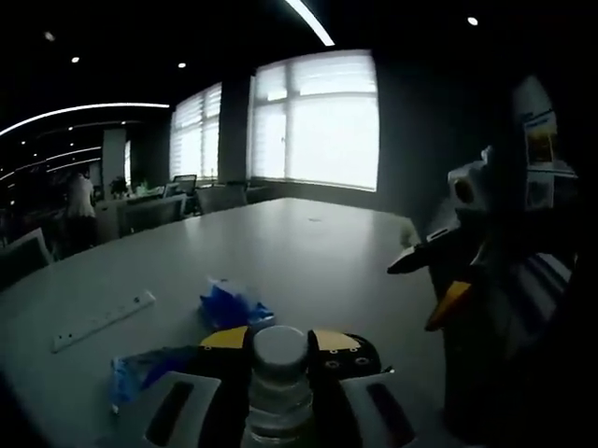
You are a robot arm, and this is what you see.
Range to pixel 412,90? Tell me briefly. 4.0 ft.
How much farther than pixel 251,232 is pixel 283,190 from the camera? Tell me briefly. 5.3 ft, approximately.
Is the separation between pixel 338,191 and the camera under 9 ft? yes
